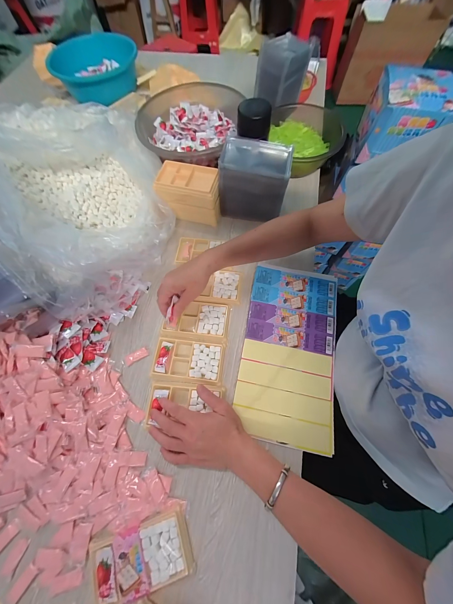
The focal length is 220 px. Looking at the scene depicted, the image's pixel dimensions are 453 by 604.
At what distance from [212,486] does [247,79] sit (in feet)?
4.14

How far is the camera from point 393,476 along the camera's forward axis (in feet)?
1.13

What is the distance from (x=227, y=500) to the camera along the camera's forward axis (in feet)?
1.09

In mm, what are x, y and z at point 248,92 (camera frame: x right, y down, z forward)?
(90, -852, 883)

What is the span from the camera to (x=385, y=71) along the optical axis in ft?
1.75

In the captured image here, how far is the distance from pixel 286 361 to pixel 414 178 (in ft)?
1.02

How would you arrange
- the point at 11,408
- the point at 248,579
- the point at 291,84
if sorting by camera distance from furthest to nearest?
1. the point at 291,84
2. the point at 11,408
3. the point at 248,579

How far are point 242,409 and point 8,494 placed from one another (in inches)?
15.56

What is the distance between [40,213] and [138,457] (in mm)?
475

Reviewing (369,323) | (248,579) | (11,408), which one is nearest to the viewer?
(369,323)

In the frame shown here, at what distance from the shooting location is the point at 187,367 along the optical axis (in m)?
0.41

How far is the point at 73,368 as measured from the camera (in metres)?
0.39

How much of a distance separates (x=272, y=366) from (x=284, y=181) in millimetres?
360

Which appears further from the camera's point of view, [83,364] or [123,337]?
[123,337]

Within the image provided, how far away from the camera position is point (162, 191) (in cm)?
48.6

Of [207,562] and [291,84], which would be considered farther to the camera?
[291,84]

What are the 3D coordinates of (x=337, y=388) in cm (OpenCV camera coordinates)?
(20.0, 15.6, 39.1)

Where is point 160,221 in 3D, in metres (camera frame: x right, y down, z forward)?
(-0.149, -0.181, 0.491)

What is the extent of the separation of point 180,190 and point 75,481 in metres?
0.55

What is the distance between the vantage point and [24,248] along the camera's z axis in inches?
13.66

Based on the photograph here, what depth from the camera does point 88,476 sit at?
34.2 cm

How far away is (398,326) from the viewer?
0.24 metres

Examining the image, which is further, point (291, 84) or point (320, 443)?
point (291, 84)
